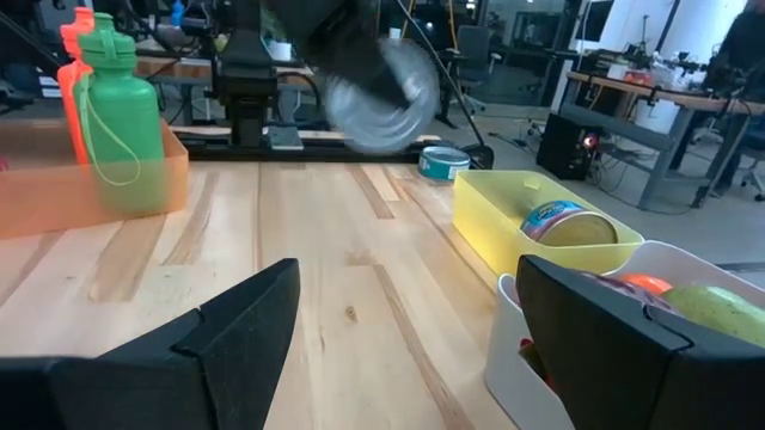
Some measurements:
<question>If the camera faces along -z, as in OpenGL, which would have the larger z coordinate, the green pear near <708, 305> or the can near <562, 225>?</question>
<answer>the green pear</answer>
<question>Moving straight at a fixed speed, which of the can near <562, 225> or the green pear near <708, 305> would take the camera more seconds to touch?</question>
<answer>the can</answer>
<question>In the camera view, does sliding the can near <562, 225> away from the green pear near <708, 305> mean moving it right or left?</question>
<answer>left</answer>
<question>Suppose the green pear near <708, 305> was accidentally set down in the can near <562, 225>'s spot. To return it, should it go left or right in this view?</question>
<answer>right</answer>
